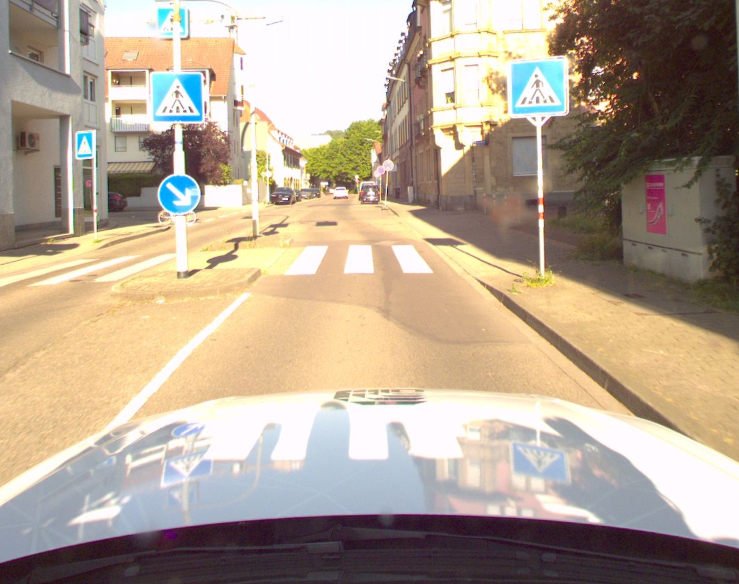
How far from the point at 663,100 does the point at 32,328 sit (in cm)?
922

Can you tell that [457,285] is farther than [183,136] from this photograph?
No

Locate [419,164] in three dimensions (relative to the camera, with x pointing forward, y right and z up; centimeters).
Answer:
(3685, 340, 861)

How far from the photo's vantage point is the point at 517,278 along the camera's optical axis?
27.3 ft

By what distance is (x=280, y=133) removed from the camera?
75644 millimetres

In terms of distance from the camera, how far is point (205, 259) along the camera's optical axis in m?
11.8

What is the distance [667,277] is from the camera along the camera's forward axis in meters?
7.69

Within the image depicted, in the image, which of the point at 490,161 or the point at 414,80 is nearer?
the point at 490,161

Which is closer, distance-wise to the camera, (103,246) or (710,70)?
(710,70)

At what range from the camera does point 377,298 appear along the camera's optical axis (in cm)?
753

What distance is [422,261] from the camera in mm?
10762

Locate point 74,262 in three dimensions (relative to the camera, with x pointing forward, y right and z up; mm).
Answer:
(13310, -7067, 732)

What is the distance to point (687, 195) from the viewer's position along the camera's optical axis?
7021mm

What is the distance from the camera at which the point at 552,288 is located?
288 inches

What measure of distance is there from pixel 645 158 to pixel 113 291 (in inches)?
312

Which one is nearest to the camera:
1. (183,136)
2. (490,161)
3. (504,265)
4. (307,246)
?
(504,265)

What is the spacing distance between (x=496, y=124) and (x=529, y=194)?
11.6 feet

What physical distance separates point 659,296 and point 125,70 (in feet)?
156

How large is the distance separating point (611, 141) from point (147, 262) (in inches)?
381

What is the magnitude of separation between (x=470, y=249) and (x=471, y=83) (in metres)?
14.7

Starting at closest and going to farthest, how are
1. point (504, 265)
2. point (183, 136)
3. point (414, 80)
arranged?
point (504, 265) → point (414, 80) → point (183, 136)

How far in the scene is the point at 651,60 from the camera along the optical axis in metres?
7.10

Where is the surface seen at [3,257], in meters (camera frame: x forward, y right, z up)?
(13.88, -9.13, 0.90)
